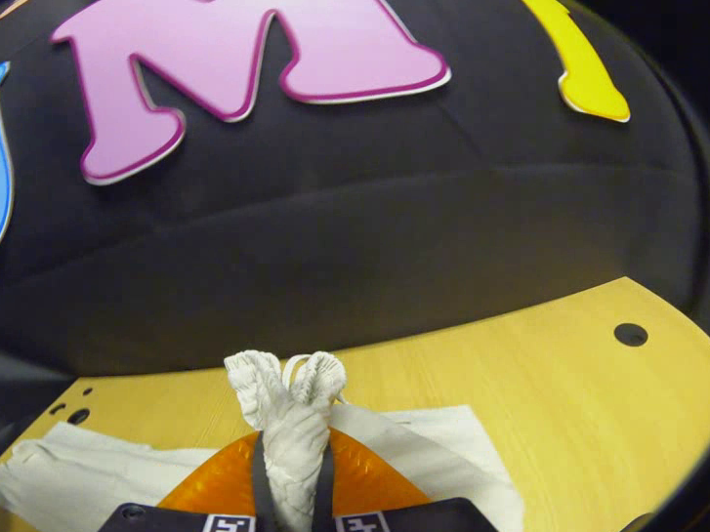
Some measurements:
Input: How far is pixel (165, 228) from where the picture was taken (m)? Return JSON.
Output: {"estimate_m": 0.349}
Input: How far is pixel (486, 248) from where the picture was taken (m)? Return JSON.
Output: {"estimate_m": 0.425}
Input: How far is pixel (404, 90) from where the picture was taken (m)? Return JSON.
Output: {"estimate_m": 0.302}
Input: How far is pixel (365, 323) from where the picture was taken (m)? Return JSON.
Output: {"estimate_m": 0.486}
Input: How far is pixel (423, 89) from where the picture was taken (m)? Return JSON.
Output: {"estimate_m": 0.303}
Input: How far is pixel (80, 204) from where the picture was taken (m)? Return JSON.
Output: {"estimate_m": 0.306}
